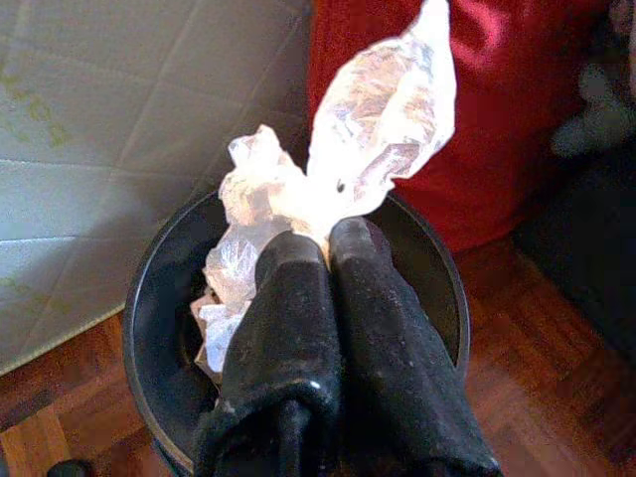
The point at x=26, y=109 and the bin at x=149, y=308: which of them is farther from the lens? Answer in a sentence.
Of the point at x=26, y=109 and the bin at x=149, y=308, the one farther from the camera is the bin at x=149, y=308.
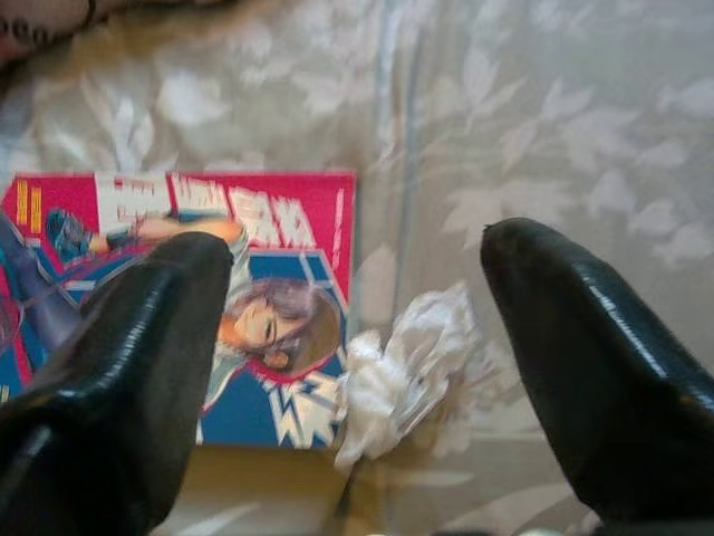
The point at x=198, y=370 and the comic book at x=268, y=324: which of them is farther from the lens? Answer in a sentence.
Of the point at x=198, y=370 and the comic book at x=268, y=324, the one farther from the camera is the comic book at x=268, y=324.
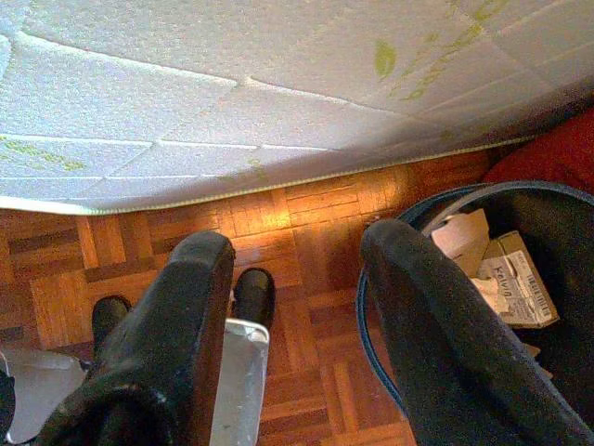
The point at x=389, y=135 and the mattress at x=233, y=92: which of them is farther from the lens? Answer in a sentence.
Of the point at x=389, y=135 and the mattress at x=233, y=92, the one farther from the camera is the point at x=389, y=135.
